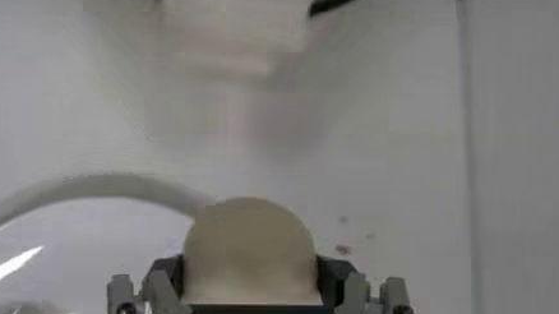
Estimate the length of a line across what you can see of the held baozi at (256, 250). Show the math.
Actual span: about 7.1 cm
Opposite edges: (183, 250), (315, 250)
Apparent span = 315 - 183 = 132 px
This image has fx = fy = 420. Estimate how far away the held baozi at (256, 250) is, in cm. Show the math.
Distance = focal length * actual span / apparent span = 420 * 7.1 / 132 = 22.6 cm
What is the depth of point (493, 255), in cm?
42.8
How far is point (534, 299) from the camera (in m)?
0.377
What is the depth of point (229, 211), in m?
0.226
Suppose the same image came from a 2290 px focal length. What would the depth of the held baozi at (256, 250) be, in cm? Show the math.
Distance = focal length * actual span / apparent span = 2290 * 7.1 / 132 = 123.2 cm
